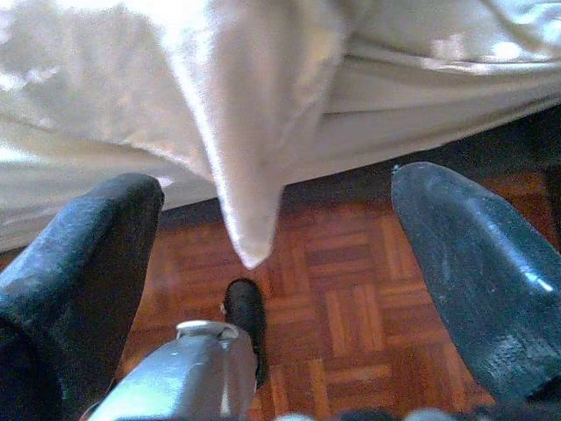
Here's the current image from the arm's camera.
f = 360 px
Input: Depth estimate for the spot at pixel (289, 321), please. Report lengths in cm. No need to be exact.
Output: 66cm
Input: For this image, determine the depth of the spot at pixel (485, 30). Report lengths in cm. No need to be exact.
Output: 24cm
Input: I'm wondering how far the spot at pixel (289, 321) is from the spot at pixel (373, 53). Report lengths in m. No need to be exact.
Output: 0.53m
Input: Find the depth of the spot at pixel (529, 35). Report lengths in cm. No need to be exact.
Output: 24cm
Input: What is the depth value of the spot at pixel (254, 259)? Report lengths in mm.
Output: 221mm
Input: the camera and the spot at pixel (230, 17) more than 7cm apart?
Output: Yes
